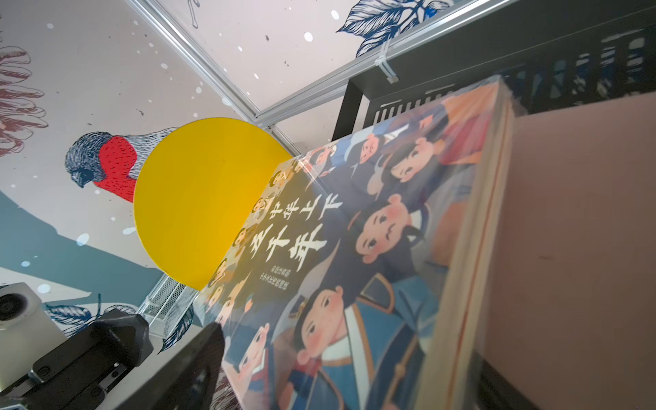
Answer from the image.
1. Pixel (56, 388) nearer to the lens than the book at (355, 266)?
no
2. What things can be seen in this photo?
A book, a yellow disc, a decorated wall, dark racks and gripper parts
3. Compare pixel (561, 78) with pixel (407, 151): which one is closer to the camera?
pixel (407, 151)
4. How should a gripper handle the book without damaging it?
Hold it firmly but gently across its covers so that it stays closed and its clear wrapping doesn't tear.
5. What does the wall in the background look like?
Pale, with printed leaves and a bird
